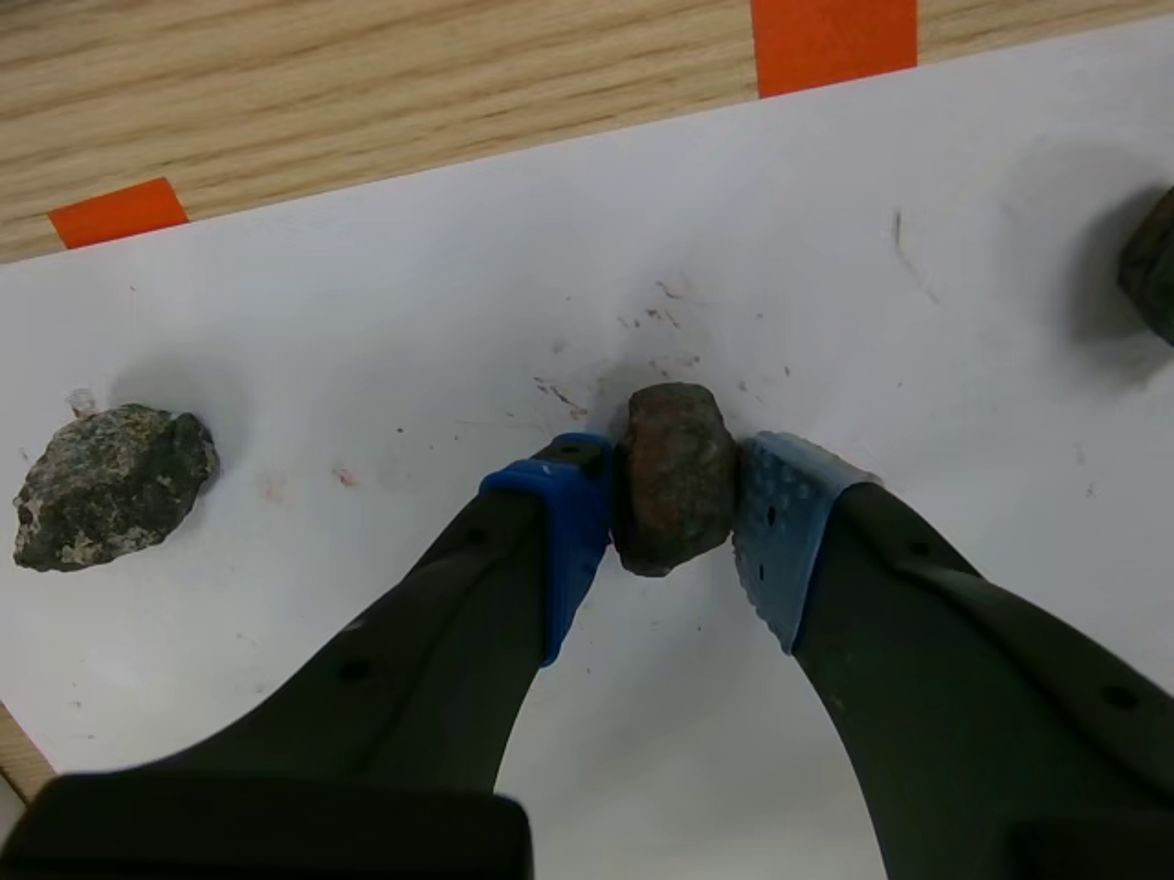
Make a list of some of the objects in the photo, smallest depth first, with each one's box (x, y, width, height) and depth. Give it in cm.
1. dark gray rock: [15, 403, 203, 169], 10.2 cm
2. orange tape: [48, 178, 141, 71], 10.2 cm
3. white paper sheet: [0, 18, 1174, 860], 10.4 cm
4. dark gray rock: [615, 383, 124, 195], 11.6 cm

